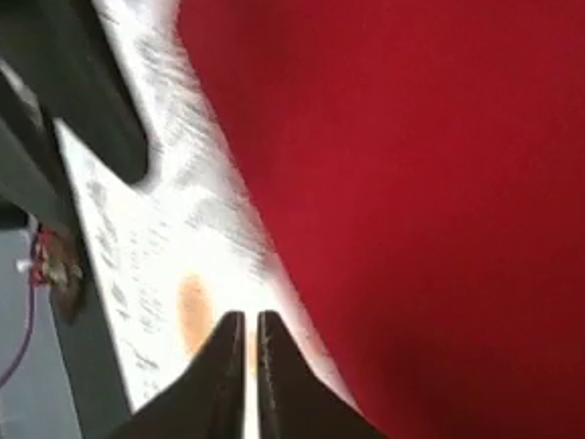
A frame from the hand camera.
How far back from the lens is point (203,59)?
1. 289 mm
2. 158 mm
1. 289 mm
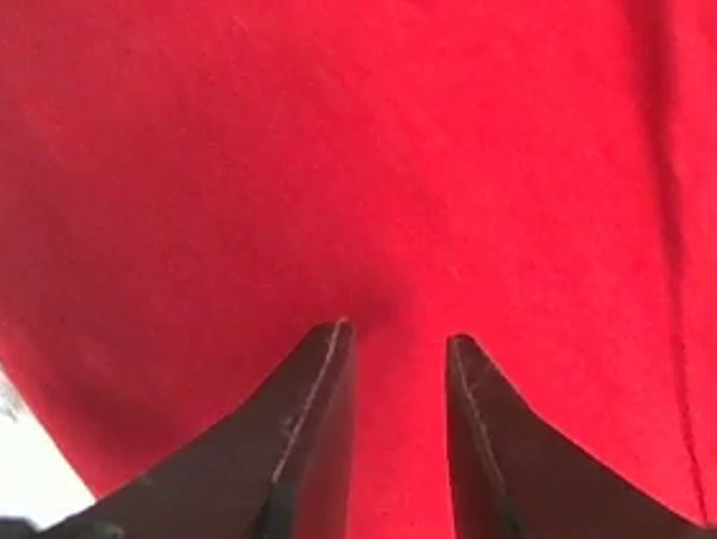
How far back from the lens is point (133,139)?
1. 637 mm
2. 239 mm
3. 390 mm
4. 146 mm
4. 146 mm
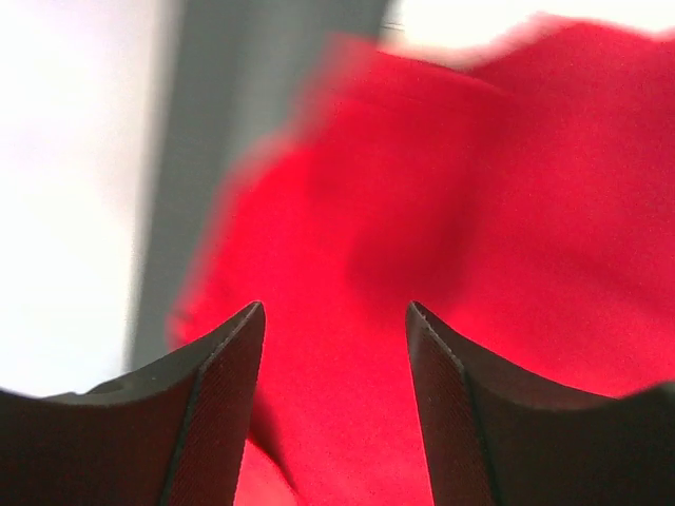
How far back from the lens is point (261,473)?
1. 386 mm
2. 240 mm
2. 240 mm
